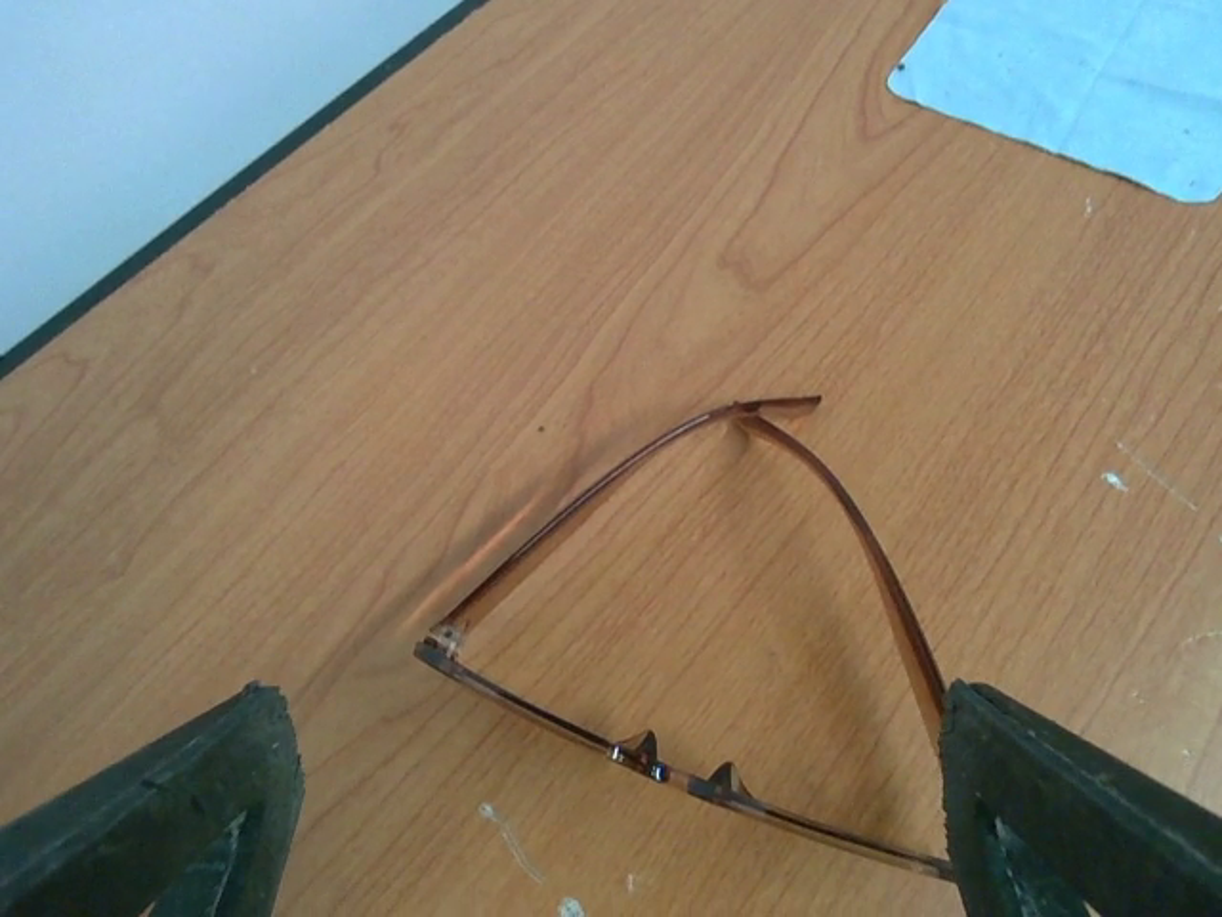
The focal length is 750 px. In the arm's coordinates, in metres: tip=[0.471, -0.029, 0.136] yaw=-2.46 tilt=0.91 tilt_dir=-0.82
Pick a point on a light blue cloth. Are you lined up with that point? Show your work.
Light blue cloth: pixel (1110, 85)
Going straight down, the gripper lands at: (656, 793)
Error right in the picture ≈ 0.198 m
Error up in the picture ≈ 0.267 m
Picture right, in the arm's axes = (cos(yaw), sin(yaw)) = (cos(-2.46), sin(-2.46)) = (-0.777, -0.630)
Picture up, in the arm's axes = (-sin(yaw), cos(yaw)) = (0.630, -0.777)
Move = error right * picture right + error up * picture up = 0.198 * (-0.777, -0.630) + 0.267 * (0.630, -0.777) = (0.014, -0.332) m
New position = tip + move = (0.471, -0.029) + (0.014, -0.332) = (0.485, -0.361) m
Distance to move = sqrt(0.014^2 + (-0.332)^2) = 0.332 m
Lined up (within 0.02 m)? 0.332 >= 0.02, so no
